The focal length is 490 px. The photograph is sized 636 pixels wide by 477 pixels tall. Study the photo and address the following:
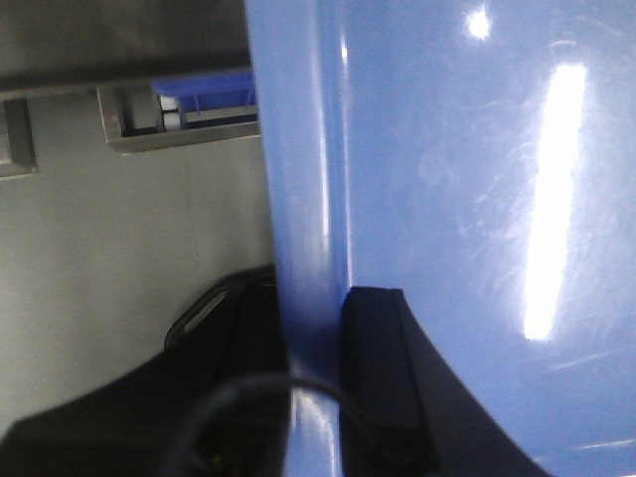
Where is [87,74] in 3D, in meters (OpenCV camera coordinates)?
(-0.108, -0.071, 0.245)

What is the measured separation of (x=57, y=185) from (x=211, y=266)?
33.7cm

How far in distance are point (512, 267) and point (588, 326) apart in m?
0.041

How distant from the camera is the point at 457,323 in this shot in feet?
0.564

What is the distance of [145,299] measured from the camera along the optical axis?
1016mm

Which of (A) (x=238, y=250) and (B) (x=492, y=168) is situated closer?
(B) (x=492, y=168)

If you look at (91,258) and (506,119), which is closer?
(506,119)

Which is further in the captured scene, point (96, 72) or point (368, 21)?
point (96, 72)

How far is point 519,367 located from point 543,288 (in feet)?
0.100

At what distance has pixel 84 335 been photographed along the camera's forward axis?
3.281ft

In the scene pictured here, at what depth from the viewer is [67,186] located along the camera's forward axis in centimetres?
96.2

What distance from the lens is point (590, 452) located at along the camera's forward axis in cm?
19.3

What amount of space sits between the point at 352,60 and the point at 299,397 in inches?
3.73

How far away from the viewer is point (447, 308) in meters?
0.170

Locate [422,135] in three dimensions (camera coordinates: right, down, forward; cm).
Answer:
(3.6, -2.5, 15.3)

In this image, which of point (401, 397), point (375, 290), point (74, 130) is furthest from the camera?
point (74, 130)

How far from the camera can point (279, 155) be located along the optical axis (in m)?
0.099

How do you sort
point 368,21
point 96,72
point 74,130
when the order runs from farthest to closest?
1. point 74,130
2. point 96,72
3. point 368,21

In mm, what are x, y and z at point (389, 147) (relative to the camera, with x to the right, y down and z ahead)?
(25, -21, 152)

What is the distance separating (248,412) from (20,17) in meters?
0.237

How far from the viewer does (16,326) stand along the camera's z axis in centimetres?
97.9

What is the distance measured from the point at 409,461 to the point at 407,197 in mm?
105

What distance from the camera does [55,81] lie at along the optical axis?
24.4 centimetres
